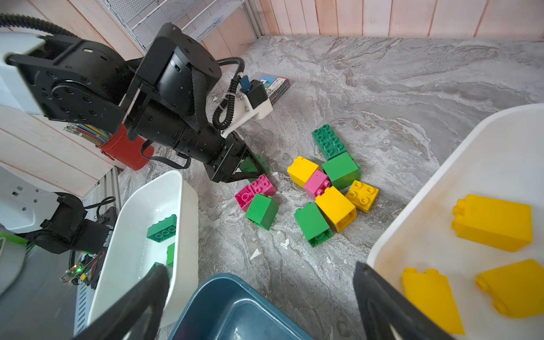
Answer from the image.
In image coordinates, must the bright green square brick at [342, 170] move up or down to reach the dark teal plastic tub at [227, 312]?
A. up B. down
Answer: B.
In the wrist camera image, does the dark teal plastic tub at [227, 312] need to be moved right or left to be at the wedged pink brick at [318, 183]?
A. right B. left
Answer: A.
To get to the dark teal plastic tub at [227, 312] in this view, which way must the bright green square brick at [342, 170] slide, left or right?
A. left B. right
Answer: A.
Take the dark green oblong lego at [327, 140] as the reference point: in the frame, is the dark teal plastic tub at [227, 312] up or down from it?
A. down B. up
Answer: A.
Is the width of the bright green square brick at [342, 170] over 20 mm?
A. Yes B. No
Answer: A.
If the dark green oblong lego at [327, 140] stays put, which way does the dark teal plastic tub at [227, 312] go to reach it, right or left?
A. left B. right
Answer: B.
